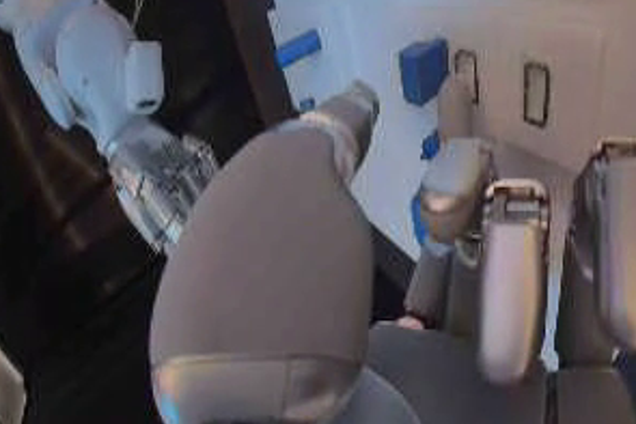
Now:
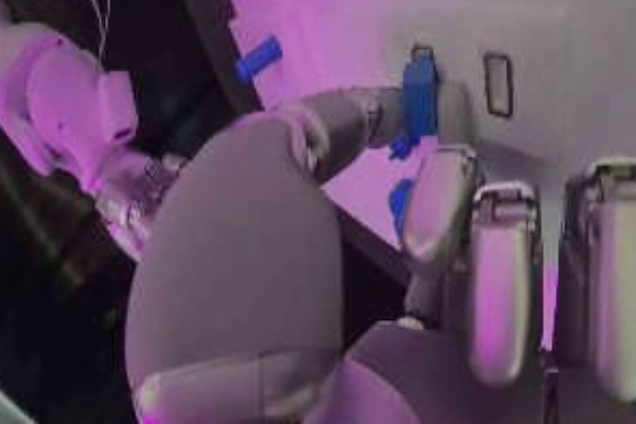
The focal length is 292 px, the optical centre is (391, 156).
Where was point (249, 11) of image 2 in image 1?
[291, 3]
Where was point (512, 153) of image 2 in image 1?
[539, 160]
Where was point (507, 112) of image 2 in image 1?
[541, 122]
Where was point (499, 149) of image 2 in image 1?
[526, 154]
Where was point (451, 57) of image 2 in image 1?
[493, 63]
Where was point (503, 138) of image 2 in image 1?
[533, 146]
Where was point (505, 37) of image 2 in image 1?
[546, 50]
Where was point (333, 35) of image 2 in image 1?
[376, 34]
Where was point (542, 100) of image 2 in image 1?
[574, 112]
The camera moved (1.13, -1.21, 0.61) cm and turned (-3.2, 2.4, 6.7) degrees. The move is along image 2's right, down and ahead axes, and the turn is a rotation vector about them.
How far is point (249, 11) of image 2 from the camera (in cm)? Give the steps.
Same point in image 1: (291, 3)
Lens distortion: too large to triangulate
Estimated depth ≈ 24.9 cm
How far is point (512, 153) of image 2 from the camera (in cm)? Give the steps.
Same point in image 1: (539, 160)
Lens distortion: too large to triangulate
Estimated depth ≈ 13.4 cm
